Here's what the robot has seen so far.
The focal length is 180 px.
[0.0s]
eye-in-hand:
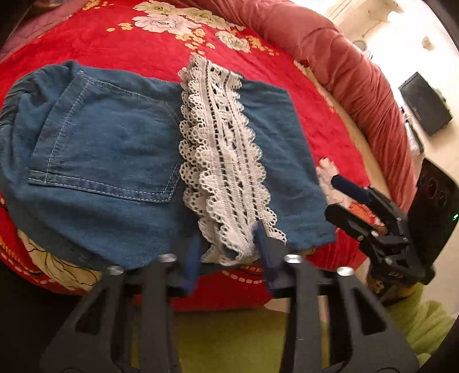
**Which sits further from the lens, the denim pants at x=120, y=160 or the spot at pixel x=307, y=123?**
the spot at pixel x=307, y=123

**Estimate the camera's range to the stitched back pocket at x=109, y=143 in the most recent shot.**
about 0.10 meters

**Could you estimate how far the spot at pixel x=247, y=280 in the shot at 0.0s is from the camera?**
about 0.14 meters

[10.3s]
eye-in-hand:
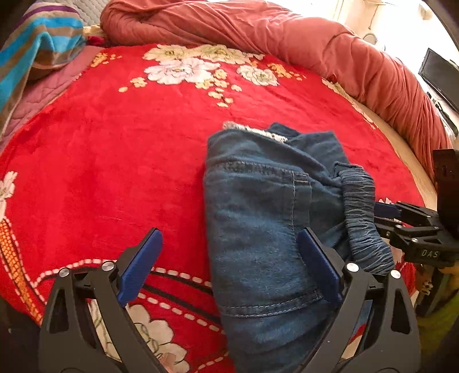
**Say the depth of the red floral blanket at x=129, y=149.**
about 0.17 meters

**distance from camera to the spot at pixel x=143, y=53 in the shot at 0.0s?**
about 0.18 meters

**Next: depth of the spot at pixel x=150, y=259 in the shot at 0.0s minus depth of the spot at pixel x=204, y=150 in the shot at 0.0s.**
about -0.04 meters

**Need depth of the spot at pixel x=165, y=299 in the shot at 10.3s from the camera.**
about 0.10 meters

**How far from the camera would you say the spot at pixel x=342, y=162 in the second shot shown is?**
about 0.18 meters

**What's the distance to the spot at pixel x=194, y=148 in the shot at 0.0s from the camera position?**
about 0.13 meters

